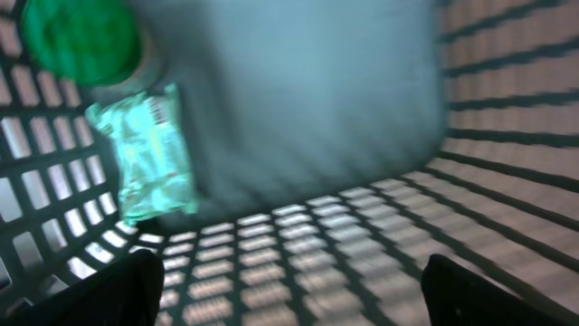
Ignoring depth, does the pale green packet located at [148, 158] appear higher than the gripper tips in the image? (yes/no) yes
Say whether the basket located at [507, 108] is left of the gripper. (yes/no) no
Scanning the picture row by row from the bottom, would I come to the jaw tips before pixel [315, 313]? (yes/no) no
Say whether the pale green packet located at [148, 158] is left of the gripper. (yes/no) yes
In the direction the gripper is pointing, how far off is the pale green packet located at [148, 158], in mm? roughly 172mm
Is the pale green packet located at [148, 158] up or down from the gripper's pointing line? down
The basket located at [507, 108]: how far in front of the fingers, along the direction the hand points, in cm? roughly 17.2cm
